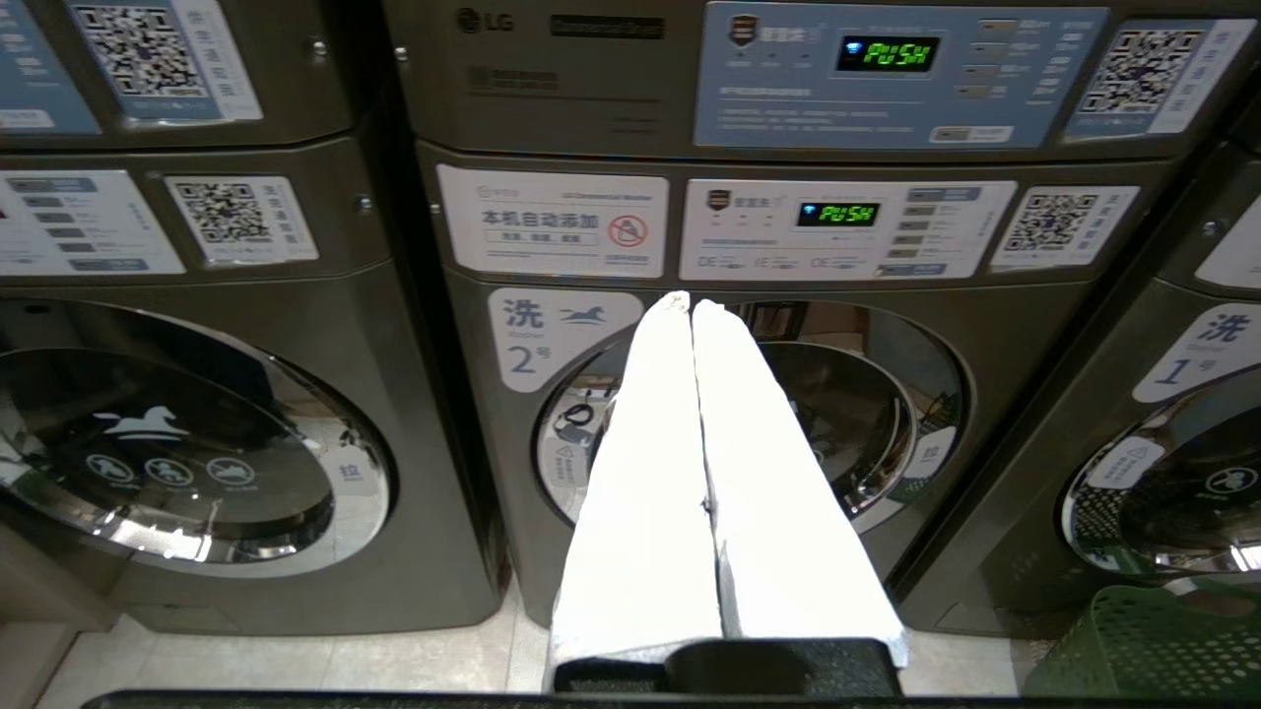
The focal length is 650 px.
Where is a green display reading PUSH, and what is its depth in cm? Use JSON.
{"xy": [836, 212], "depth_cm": 55.3}
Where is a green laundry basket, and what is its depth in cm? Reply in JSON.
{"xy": [1152, 639], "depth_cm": 104.2}
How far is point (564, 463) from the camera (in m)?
0.822
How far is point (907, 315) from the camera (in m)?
0.649
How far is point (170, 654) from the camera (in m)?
1.214
